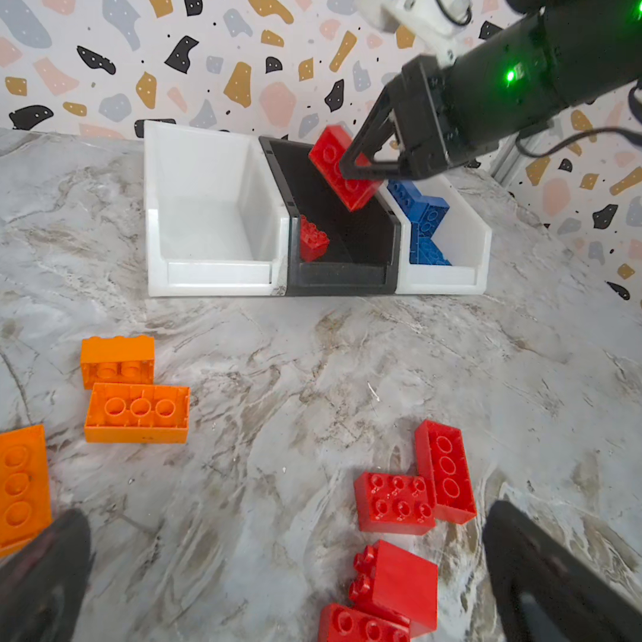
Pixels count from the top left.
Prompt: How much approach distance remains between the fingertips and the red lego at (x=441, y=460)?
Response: That'd be 161 millimeters.

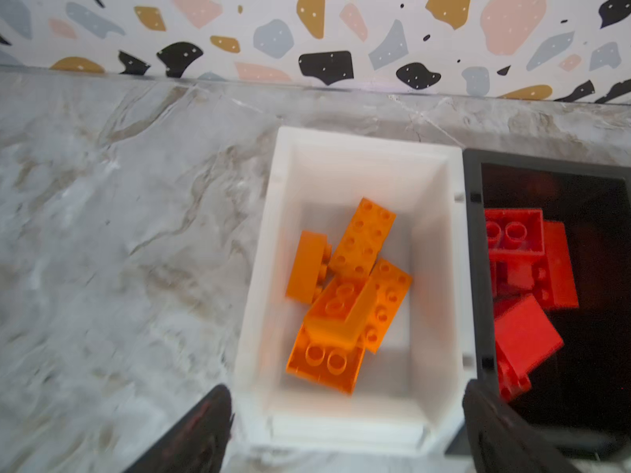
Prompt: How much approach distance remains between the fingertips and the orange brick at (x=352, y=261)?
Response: That'd be 118 millimeters.

